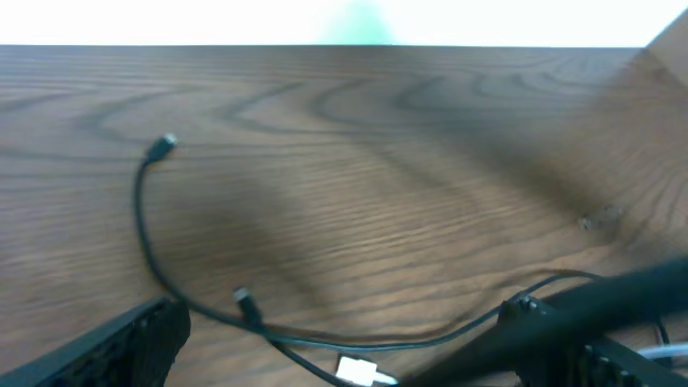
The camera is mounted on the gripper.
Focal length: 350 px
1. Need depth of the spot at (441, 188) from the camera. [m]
About 0.361 m
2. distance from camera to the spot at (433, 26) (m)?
About 0.474 m
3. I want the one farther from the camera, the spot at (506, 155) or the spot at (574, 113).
The spot at (574, 113)
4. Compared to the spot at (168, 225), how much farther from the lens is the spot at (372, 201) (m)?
About 0.065 m
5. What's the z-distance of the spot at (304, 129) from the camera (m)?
About 0.351 m
